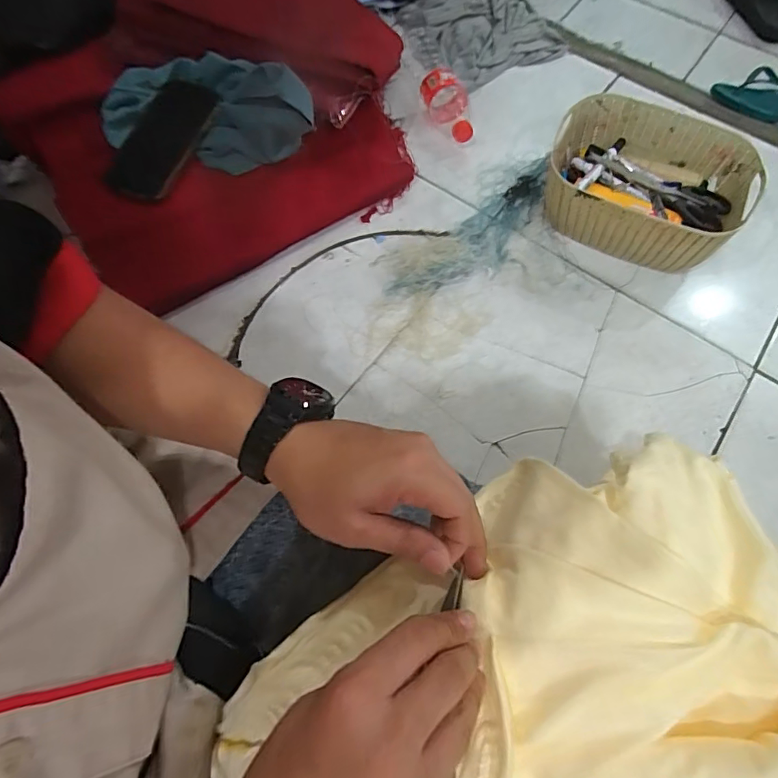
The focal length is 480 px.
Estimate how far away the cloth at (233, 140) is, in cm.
58.8
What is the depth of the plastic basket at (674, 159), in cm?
65.8
